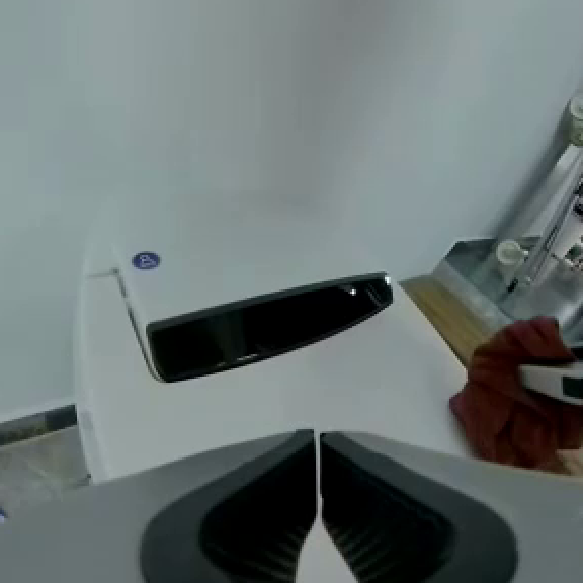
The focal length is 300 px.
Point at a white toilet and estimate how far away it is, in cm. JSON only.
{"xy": [260, 381], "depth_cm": 22.4}
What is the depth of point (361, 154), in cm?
52.1
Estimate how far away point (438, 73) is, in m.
0.48
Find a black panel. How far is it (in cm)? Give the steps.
Position in the image: (272, 324)
Edges: (264, 296), (279, 354)
Span in the image = √((279 − 264)² + (354 − 296)²) = 60 px
Real span ≈ 5.0 cm
Distance = focal length × real span / span in the image = 300 × 5.0 / 60 = 25.0 cm
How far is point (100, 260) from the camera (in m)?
0.21
